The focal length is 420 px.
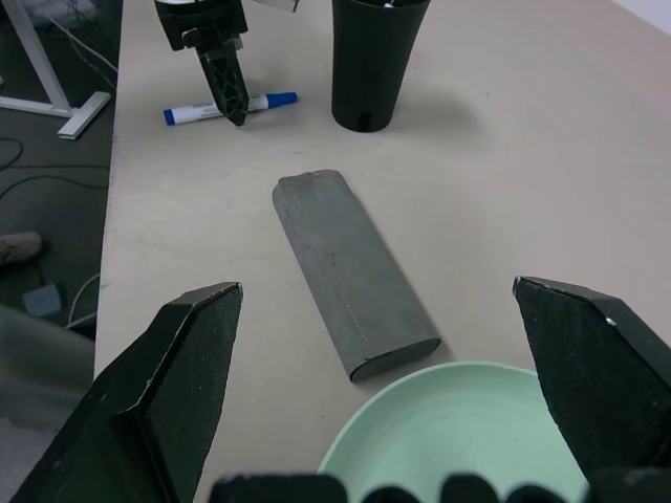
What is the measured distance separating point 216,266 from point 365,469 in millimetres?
146

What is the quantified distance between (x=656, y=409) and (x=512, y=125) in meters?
0.373

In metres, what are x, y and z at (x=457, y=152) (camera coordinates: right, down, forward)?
(0.109, -0.084, 0.351)

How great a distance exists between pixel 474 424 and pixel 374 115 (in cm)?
24.7

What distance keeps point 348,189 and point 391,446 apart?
0.534 ft

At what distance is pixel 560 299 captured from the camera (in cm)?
8.4

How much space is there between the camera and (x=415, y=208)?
30.7 centimetres

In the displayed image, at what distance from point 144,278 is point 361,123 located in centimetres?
21.1

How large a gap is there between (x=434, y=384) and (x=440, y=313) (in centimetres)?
5.1

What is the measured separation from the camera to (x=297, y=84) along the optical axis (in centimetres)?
39.7

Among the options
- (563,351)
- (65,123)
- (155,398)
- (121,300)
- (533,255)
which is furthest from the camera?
(65,123)

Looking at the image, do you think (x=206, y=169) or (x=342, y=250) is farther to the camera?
(x=206, y=169)

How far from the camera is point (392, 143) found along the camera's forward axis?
13.89 inches

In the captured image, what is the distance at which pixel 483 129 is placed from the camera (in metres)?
0.375

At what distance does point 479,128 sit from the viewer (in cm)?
37.6

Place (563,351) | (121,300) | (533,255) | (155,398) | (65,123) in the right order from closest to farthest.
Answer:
(155,398), (563,351), (121,300), (533,255), (65,123)

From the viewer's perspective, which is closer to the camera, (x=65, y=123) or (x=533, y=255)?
(x=533, y=255)

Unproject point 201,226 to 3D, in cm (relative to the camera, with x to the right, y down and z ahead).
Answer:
(-8.7, -1.6, 28.1)

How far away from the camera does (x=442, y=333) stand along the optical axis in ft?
0.797

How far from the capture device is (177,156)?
12.66 inches

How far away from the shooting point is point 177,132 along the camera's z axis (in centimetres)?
34.0

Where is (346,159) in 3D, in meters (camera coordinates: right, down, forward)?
(0.014, -0.073, 0.334)

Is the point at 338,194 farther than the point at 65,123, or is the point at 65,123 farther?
the point at 65,123
